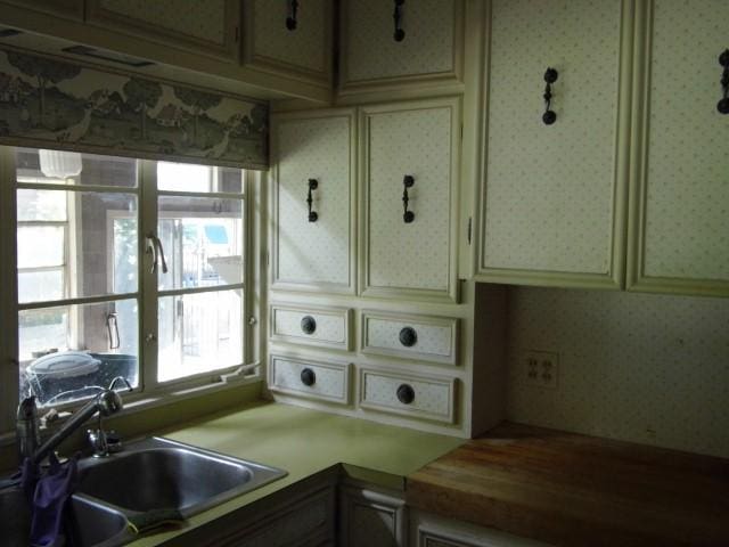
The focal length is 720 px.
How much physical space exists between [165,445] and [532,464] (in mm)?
1033

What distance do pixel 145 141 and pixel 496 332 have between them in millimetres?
1213

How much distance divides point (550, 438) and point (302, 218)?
109 cm

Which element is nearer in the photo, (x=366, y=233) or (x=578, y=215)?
(x=578, y=215)

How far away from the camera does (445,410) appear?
2.20 m

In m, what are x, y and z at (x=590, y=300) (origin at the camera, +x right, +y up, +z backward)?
(0.69, -0.08, -2.19)

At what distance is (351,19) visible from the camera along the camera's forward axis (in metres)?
2.32

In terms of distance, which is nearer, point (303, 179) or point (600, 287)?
point (600, 287)

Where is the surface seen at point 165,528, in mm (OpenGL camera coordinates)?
(-424, -544, -1533)

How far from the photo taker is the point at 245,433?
2.20 meters

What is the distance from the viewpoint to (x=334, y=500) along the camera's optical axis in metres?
1.98

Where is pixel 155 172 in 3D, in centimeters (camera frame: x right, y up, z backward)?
(-64, 31, -221)

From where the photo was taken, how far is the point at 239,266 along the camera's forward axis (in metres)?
2.57

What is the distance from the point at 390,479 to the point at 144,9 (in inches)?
52.5

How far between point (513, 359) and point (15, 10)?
1694 millimetres

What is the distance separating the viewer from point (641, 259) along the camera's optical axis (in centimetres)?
177

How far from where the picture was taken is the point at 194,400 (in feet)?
7.68

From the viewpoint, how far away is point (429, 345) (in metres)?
2.22

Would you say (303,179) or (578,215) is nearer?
(578,215)

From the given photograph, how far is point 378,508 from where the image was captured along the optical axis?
1.93 metres

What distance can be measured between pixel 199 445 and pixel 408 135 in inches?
44.0
